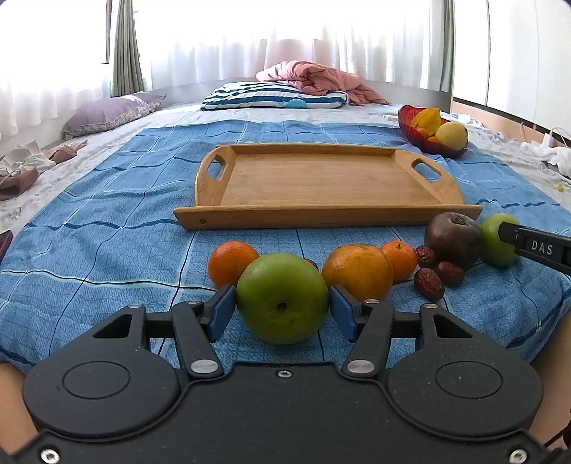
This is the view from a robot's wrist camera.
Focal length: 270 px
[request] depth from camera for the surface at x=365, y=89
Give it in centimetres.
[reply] 146.5 cm.
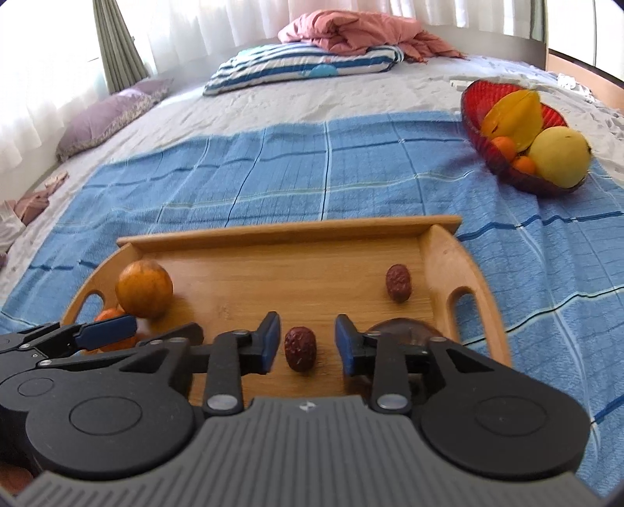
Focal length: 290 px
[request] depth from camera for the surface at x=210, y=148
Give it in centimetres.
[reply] 46.9 cm.
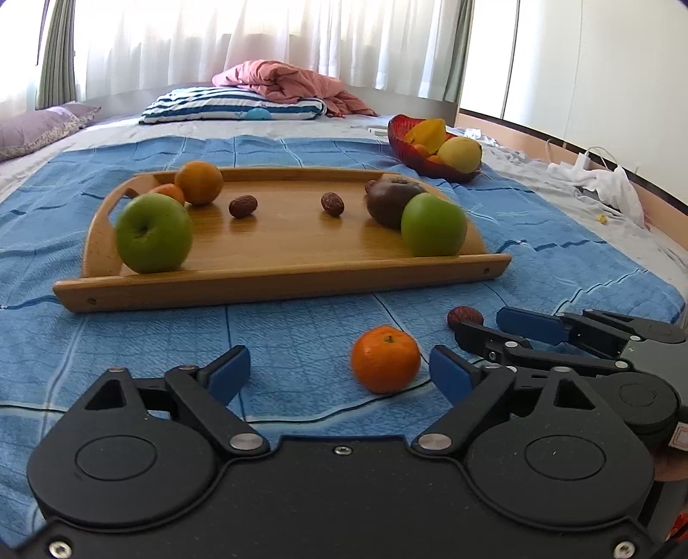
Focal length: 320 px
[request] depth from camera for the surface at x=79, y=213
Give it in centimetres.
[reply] 27.5 cm.
